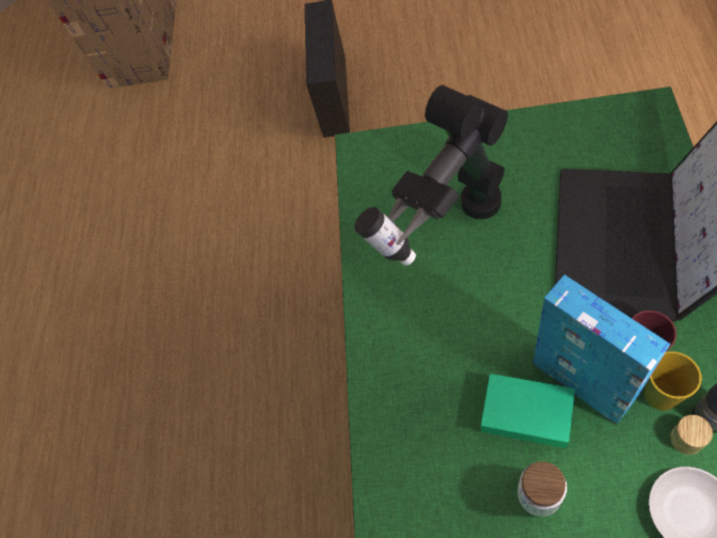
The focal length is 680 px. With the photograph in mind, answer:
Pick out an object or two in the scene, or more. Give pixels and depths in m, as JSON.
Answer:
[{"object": "box", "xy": [594, 349], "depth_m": 1.072}, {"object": "jar", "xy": [541, 489], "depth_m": 1.116}, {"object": "laptop", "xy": [655, 230], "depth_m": 1.401}, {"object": "cup", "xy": [672, 381], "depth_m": 1.243}]

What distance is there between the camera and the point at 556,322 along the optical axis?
3.621 ft

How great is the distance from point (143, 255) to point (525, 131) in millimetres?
1546

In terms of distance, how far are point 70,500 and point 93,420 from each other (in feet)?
0.83

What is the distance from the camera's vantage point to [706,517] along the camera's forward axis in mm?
1140

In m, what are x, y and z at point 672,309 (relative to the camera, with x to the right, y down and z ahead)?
(0.616, 0.078, 1.315)

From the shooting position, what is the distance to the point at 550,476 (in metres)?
1.12

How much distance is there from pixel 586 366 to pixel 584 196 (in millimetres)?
467

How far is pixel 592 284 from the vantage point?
4.486ft

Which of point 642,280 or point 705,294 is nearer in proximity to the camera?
point 705,294

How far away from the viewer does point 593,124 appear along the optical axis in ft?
5.15

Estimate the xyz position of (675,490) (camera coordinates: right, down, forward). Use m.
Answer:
(0.552, 0.385, 1.168)

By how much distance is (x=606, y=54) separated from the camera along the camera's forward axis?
2649 mm

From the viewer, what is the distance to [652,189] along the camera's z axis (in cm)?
144.8

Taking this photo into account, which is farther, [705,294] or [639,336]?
[705,294]

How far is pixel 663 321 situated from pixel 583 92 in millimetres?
1572

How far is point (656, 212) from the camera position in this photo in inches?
55.88
